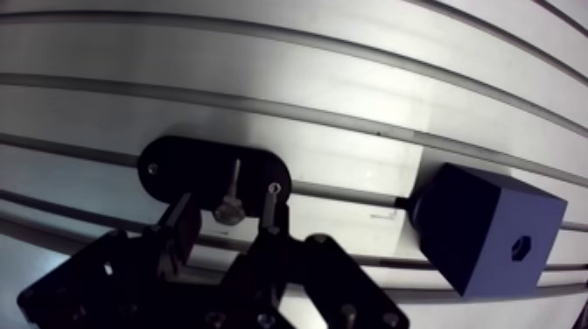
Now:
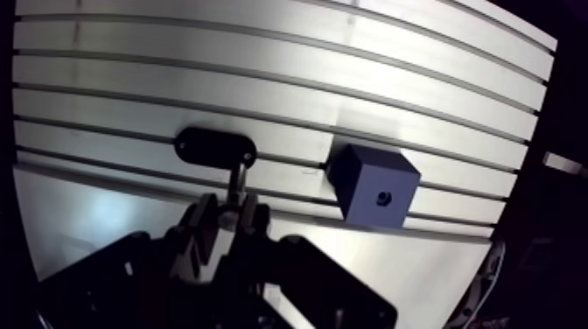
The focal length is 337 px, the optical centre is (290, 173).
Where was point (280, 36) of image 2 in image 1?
out of view
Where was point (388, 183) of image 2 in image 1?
[529, 219]
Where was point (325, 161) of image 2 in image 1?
[408, 194]
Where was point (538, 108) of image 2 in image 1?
out of view
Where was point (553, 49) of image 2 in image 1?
out of view
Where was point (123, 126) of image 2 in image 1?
[56, 136]
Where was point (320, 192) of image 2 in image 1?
[398, 249]
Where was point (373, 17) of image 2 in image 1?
out of view
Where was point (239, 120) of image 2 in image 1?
[258, 121]
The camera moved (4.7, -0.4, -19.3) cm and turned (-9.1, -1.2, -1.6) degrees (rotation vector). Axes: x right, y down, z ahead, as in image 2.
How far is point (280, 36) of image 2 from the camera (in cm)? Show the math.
Same point in image 1: out of view, so can't triangulate
Depth ≈ 36.9 cm
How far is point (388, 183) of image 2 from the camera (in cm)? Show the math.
Same point in image 1: (529, 219)
Lens distortion: too large to triangulate
Depth ≈ 36.5 cm
